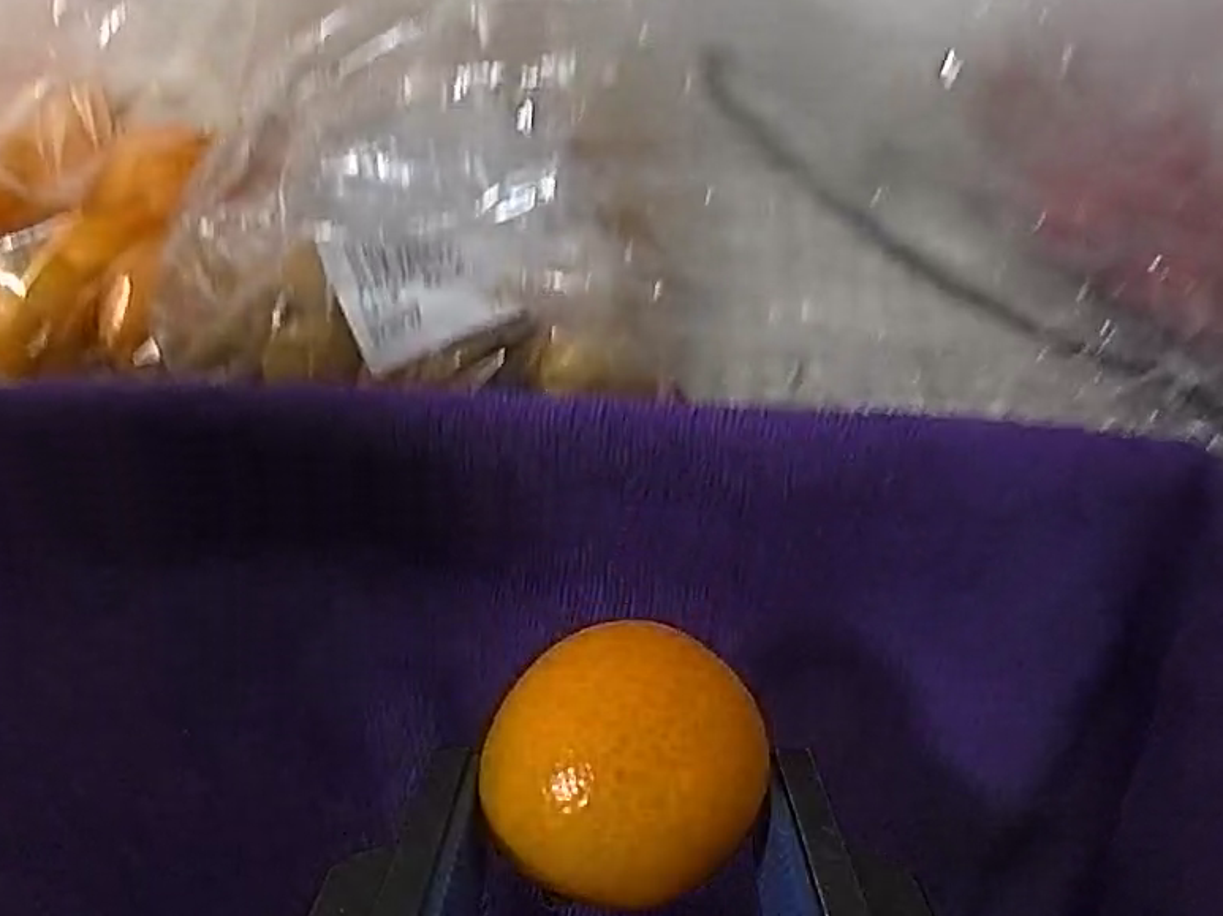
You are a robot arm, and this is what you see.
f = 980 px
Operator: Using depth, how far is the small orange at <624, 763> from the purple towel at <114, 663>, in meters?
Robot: That's roughly 0.113m.
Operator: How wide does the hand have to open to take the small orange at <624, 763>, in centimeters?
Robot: Probably around 3.2cm.
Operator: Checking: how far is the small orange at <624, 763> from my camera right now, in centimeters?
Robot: 9.9cm or so.
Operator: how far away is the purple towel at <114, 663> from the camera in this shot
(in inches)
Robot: About 6.4in from the camera.
